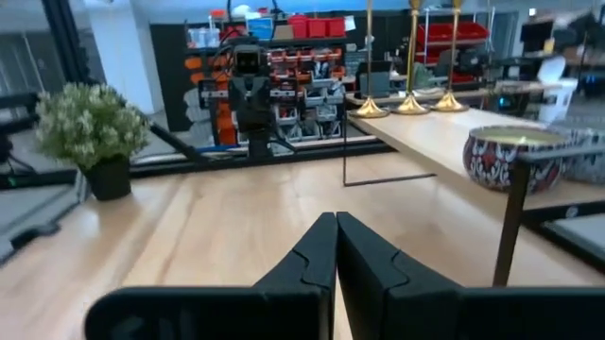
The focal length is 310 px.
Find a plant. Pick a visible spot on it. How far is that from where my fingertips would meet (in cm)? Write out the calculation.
Where the fingertips would meet: at (333, 225), depth ≈ 10.9 cm
Plant: at (91, 128), depth ≈ 52.1 cm
Forward = object depth - fingertip depth = 52.1 - 10.9 = 41.2 cm
Right of the fingertips ≈ -37.4 cm
Down from the fingertips ≈ -9.4 cm
Total distance = √(forward² + right² + down²) = √(41.2² + (-37.4)² + (-9.4)²) = 56.4 cm
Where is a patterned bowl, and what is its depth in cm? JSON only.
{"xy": [494, 144], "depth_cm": 19.9}
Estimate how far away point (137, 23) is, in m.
4.49
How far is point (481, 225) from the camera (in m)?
0.45
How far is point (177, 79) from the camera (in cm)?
462.1
